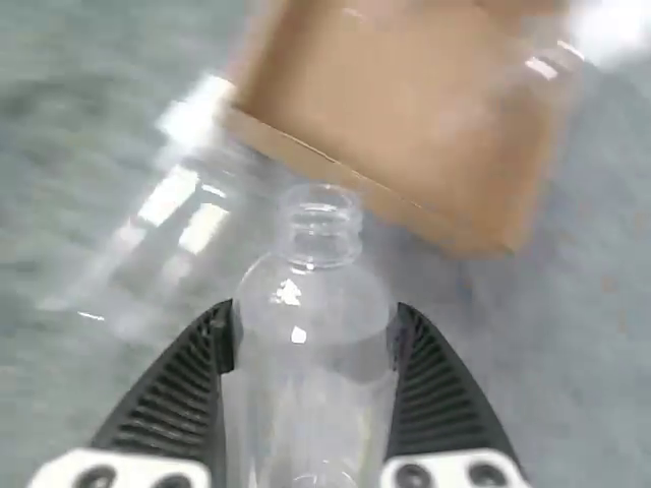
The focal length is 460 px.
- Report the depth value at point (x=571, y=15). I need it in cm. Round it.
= 28
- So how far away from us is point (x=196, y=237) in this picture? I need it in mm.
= 244
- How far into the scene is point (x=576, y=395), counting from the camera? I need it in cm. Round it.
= 28
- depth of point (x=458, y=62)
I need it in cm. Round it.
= 29
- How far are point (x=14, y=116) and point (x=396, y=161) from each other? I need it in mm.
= 204
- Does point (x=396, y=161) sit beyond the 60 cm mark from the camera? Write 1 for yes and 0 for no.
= 0
